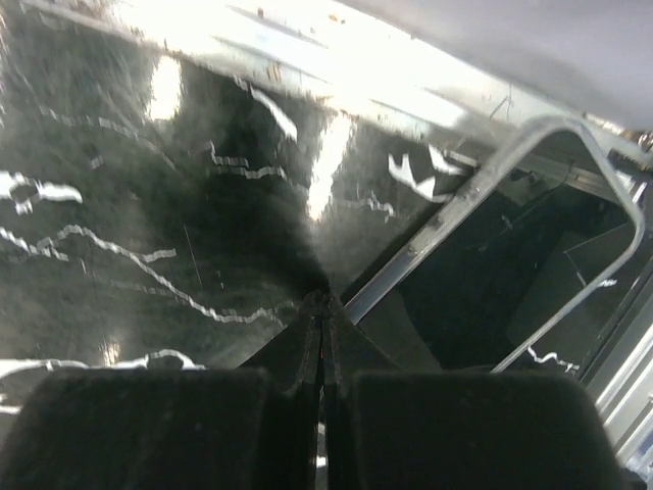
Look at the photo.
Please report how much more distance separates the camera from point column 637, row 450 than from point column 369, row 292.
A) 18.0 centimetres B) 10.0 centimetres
B
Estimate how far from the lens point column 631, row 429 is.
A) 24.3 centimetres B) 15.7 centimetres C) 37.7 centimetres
A
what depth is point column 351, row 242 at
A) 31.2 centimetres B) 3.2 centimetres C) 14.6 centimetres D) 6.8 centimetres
C
